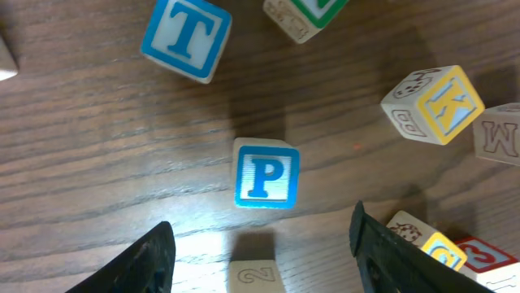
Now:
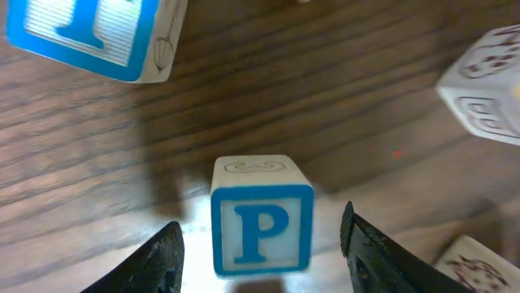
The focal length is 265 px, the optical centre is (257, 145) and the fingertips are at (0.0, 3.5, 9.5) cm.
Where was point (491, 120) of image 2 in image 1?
[410, 125]
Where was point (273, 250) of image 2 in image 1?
[272, 189]
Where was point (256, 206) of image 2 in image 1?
[265, 159]
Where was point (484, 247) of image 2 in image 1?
[413, 217]
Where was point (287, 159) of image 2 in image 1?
[283, 141]
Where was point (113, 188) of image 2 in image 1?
[161, 153]
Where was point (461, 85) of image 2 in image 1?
[392, 102]
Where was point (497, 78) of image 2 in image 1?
[409, 98]
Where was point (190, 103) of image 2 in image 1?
[222, 100]
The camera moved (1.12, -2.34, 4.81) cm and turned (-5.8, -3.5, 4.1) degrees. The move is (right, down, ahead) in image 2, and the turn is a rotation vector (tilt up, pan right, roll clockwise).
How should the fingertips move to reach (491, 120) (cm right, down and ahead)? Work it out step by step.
Match in image 1: (410, 125)
Lens distortion: small
Corrected for the turn = (410, 125) rotated by (5.8, 3.5, -4.1) degrees = (432, 84)
Shift in x = 432 − 491 = -59 px
Pixels from centre = 432 − 257 = 175 px
Depth = (focal length × move right − pixels from centre × move ahead) / shift = (265 × 1.12 − 175 × 4.81) / (-59) = (296.8 − 841.75) / (-59) = -544.95 / (-59) = 9.2 cm
Right of the camera = (x − centre x) × depth / focal length = (491 − 257) × 9.2 / 265 = 8.1 cm
Down from the camera = (y − centre y) × depth / focal length = (120 − 145) × 9.2 / 265 = -0.9 cm
From the fingertips = (right, down, depth) − fingertips = (8.1, -0.9, 9.2) − (0.0, 3.5, 9.5) = (8.1, -4.4, -0.3) cm
Is that point where the fingertips would close? no
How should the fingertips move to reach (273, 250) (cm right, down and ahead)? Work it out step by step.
Match in image 1: (272, 189)
Lens distortion: small
Corrected for the turn = (272, 189) rotated by (5.8, 3.5, -4.1) degrees = (290, 160)
Shift in y = 160 − 250 = -90 px
Pixels from centre = 160 − 145 = 15 px
Depth = (focal length × move down − pixels from centre × move ahead) / shift = (265 × (-2.34) − 15 × 4.81) / (-90) = (-620.1 − 72.15) / (-90) = -692.25 / (-90) = 7.7 cm
Right of the camera = (x − centre x) × depth / focal length = (273 − 257) × 7.7 / 265 = 0.5 cm
Down from the camera = (y − centre y) × depth / focal length = (250 − 145) × 7.7 / 265 = 3.1 cm
From the fingertips = (right, down, depth) − fingertips = (0.5, 3.1, 7.7) − (0.0, 3.5, 9.5) = (0.5, -0.4, -1.8) cm
Is that point where the fingertips would close? maybe
